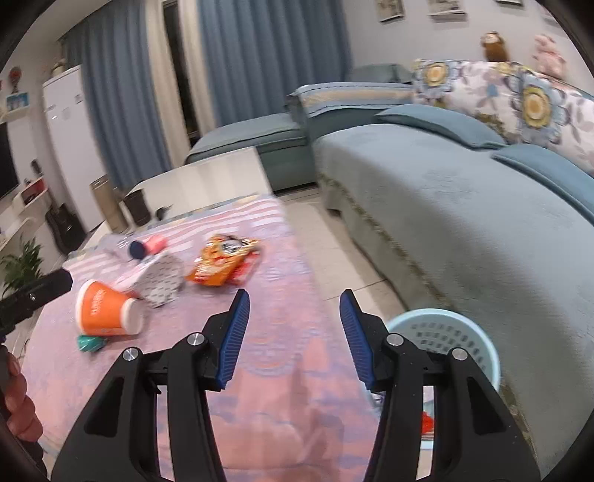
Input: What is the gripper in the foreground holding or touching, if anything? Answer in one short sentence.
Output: The gripper is open and isn't holding anything.
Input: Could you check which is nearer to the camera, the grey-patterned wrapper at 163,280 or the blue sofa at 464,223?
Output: The grey-patterned wrapper.
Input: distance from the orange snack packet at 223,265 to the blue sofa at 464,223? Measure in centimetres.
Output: 42.5 cm.
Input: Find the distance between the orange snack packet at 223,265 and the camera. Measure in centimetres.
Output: 31.7 cm.
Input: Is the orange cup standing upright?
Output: No, it's on its side.
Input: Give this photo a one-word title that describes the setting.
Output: Lounge
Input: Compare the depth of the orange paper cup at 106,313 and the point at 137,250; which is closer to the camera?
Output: The orange paper cup.
